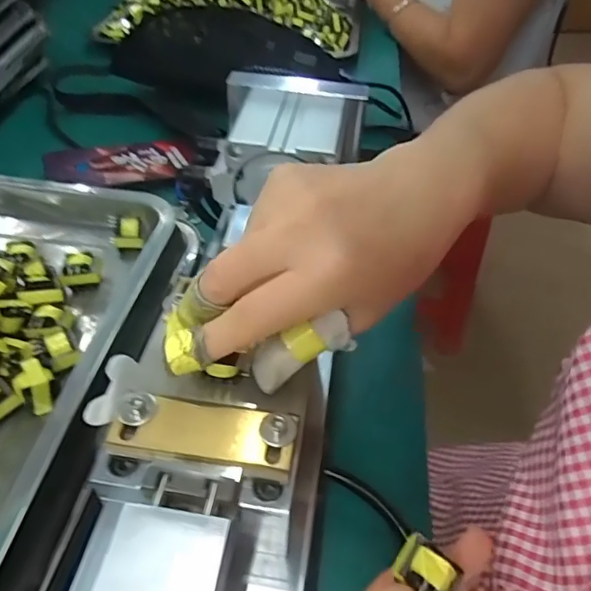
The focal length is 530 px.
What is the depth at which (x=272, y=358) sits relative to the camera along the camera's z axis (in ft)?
0.751

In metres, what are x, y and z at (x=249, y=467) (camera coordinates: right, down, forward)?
(-0.018, 0.069, 0.211)

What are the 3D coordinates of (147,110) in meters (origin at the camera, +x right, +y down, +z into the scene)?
(-0.170, -0.213, 0.610)

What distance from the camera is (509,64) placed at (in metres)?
0.877

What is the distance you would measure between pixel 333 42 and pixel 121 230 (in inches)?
20.31

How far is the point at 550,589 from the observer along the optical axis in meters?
0.242

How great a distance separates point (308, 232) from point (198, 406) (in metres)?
0.093

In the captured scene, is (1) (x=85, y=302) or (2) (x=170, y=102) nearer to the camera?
(1) (x=85, y=302)

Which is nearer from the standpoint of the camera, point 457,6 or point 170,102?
point 170,102

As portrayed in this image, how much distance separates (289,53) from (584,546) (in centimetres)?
54.5

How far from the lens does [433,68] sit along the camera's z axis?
2.779 ft

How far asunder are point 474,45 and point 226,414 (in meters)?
0.804

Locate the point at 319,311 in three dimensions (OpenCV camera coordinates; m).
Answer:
(0.009, 0.006, 0.204)

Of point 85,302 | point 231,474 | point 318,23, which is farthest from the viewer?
point 318,23

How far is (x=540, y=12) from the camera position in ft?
2.628

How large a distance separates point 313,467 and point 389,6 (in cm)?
75.9

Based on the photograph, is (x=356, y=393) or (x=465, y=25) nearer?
(x=356, y=393)

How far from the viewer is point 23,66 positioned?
58.6 centimetres

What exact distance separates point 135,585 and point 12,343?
0.177 m

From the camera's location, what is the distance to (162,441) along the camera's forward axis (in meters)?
0.217

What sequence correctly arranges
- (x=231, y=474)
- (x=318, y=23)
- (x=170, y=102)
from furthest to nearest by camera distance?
(x=318, y=23) > (x=170, y=102) > (x=231, y=474)

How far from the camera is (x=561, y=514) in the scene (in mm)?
241

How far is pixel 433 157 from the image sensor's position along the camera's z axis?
224 mm
